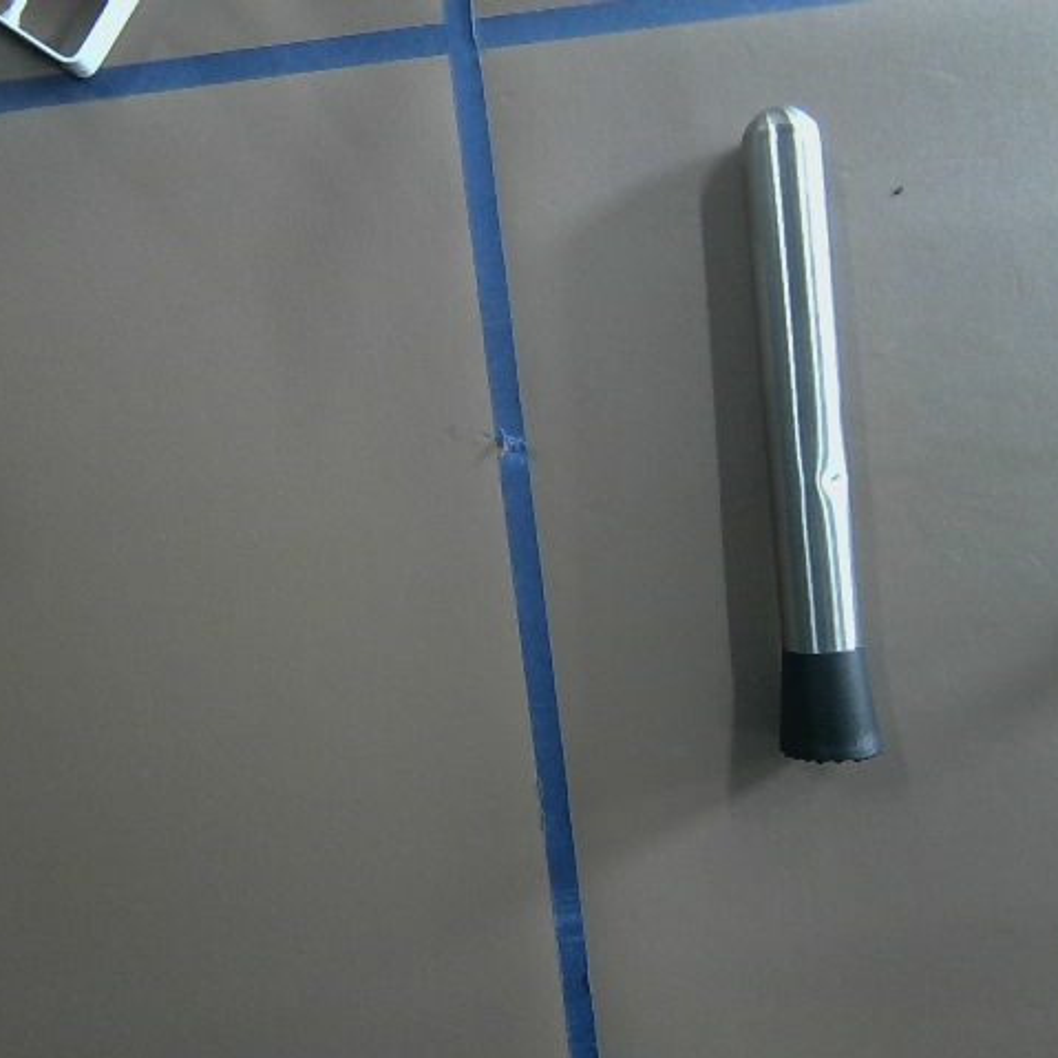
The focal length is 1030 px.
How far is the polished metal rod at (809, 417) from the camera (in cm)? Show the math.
Physical span ≈ 20.8 cm
Opposite edges: (789, 106), (832, 761)
Span in pixels = √((832 − 789)² + (761 − 106)²) = 656 px
Distance from the camera = focal length × physical span / span in pixels = 1030 × 20.8 / 656 = 32.7 cm
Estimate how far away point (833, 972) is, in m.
0.360
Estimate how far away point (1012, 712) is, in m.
0.353
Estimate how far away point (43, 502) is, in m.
0.346
